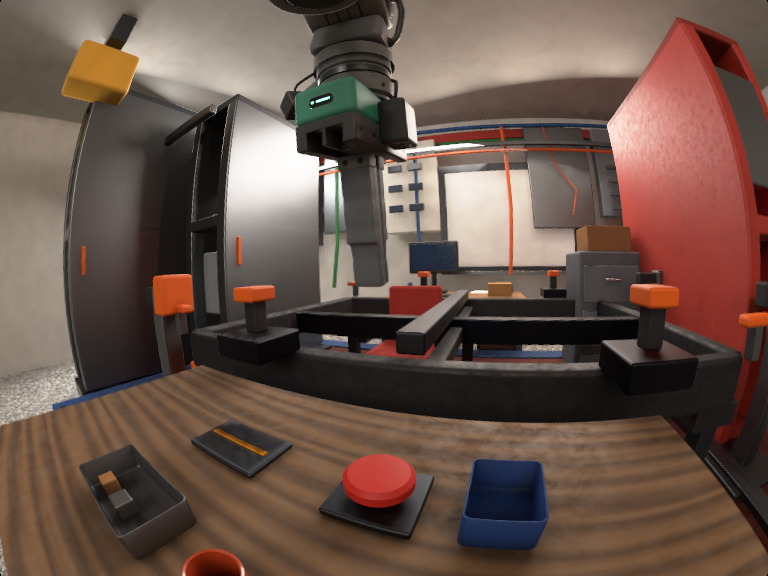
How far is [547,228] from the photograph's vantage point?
3876mm

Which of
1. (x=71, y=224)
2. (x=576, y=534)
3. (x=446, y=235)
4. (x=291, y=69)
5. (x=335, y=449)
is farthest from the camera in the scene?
(x=446, y=235)

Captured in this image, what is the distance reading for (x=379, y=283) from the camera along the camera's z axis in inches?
9.16

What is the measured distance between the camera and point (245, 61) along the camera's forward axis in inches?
94.98

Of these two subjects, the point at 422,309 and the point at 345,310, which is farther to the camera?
the point at 345,310

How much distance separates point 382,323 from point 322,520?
153.3 centimetres

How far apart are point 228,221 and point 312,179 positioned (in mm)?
1429

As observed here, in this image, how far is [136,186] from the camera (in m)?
1.957

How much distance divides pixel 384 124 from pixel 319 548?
0.443m

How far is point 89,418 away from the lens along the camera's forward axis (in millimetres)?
387

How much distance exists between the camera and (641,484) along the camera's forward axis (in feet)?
0.781

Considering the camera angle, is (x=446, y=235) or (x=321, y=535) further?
(x=446, y=235)

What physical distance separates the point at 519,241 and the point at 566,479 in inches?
168.99

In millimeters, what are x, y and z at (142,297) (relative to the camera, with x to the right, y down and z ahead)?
(-2347, 92, 2117)

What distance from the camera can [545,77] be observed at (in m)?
2.720

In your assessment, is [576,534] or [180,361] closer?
[576,534]

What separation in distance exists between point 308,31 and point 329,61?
10.762ft

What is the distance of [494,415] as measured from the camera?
73.8 centimetres

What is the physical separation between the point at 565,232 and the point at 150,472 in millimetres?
4861

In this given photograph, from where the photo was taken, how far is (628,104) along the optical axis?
4.754ft

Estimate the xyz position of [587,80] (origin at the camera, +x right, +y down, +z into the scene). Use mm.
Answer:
(2776, -2831, 2508)

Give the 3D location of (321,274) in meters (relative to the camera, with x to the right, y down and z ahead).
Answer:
(-1.233, -0.266, 5.601)

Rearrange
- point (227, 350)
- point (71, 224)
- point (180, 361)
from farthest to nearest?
point (71, 224) > point (180, 361) > point (227, 350)
